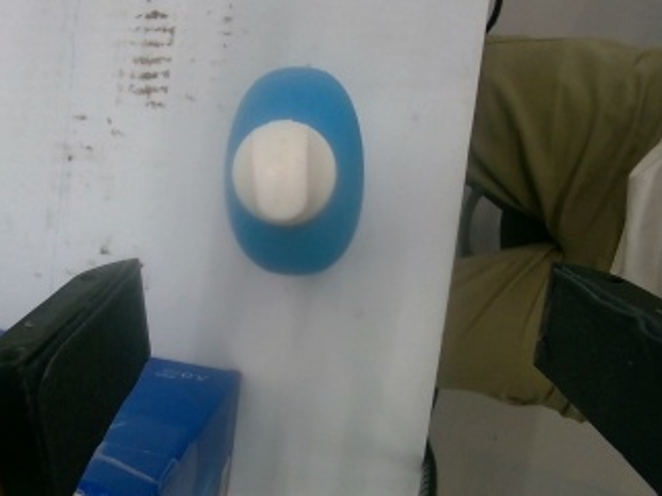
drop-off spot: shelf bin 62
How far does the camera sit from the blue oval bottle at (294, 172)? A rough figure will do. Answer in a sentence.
It's 130 mm away.
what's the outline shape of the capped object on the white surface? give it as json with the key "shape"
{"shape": "oval"}
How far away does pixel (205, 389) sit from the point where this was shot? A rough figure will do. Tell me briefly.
Estimated at 289 mm.
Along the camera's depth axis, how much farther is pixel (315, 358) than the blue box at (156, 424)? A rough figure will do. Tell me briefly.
Something like 98 mm.
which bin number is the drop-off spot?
bin 62
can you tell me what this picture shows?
a view past two dark gripper jaws of a blue oval object with a round white cap on a white surface, with a blue box nearby and someone in khaki trousers beside it.
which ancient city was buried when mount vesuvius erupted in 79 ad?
pompeii
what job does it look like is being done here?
a gripper seems to be moving in to pick up the blue object with the white cap.
